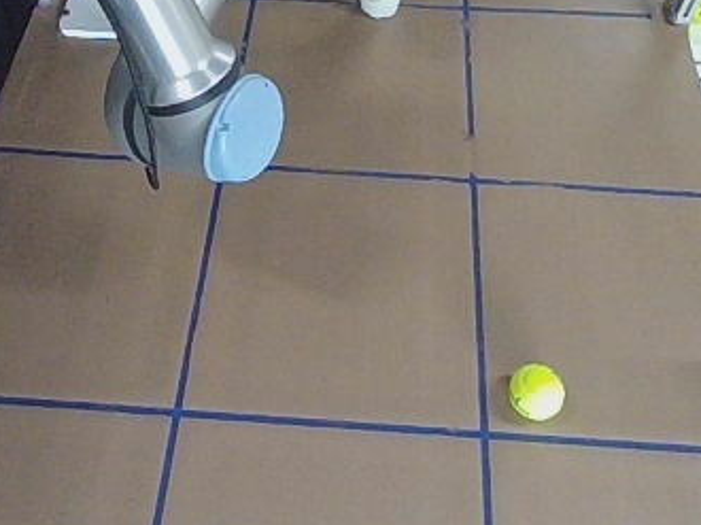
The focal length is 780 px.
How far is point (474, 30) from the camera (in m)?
1.429
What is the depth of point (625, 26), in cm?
143.8
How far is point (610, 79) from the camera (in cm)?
136.0
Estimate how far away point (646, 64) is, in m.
1.381
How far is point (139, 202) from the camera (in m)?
1.209
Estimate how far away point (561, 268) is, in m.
1.147
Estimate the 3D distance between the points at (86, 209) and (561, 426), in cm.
75.1
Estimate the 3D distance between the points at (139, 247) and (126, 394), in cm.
22.5
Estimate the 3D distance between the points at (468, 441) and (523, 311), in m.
0.208
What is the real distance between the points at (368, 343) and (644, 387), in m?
0.369
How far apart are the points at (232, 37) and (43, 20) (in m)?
0.352
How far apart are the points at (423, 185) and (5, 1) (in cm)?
91.8
